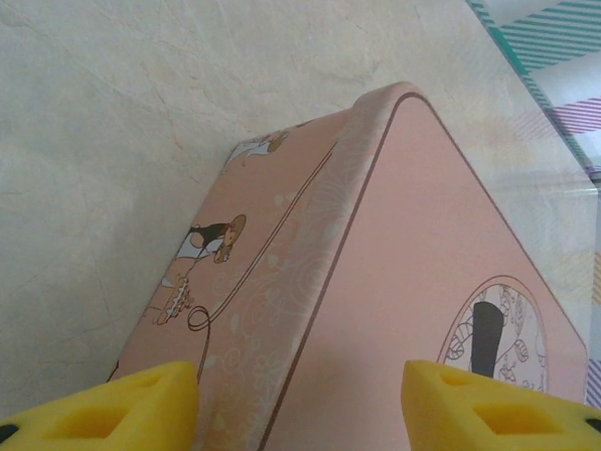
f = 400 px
Prompt: From this vantage point, how far off is the spot at (379, 450)? Report lengths in mm. Digits only.
Response: 103

Prompt: Measured from the camera, is the spot at (331, 310) farther than the spot at (426, 319)?
Response: no

Prompt: How distant is the spot at (153, 401) from the spot at (379, 450)? Report lengths in mm. Digits only.
Response: 65

Prompt: Distance between the spot at (331, 310) and the spot at (153, 430) please
Report lengths in mm. Digits only.
Response: 45

Prompt: camera to the spot at (388, 197) longer than camera to the spot at (59, 24)?
Response: no

Prompt: I'd like to know the distance between the spot at (426, 319) and the spot at (388, 197). Report lengths in mm. Digits only.
Response: 40

Prompt: At what distance from the camera does the spot at (153, 401) appear? Report lengths in mm. Digits only.
Response: 69

Prompt: What depth does the camera see the spot at (153, 430) at? Report lengths in mm. Digits only.
Response: 65

